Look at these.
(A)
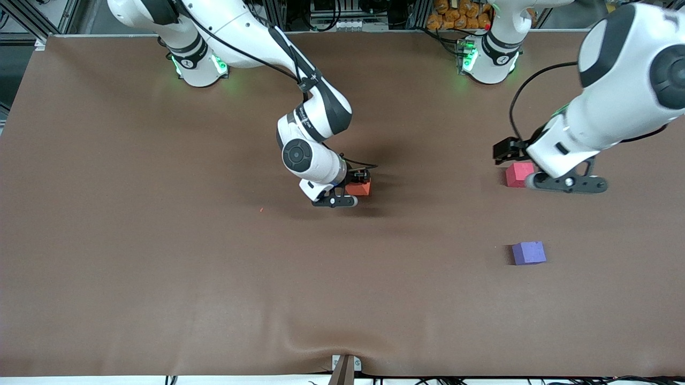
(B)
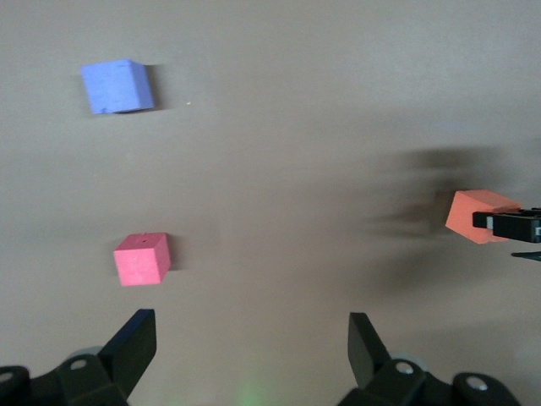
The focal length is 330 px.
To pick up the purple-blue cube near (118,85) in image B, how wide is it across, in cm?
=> 8.4
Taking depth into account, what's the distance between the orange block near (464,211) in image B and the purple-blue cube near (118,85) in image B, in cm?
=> 50.2
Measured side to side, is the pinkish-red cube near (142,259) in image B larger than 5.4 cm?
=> Yep.
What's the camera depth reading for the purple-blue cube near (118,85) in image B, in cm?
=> 40.6
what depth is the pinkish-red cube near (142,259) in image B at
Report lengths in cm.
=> 47.8
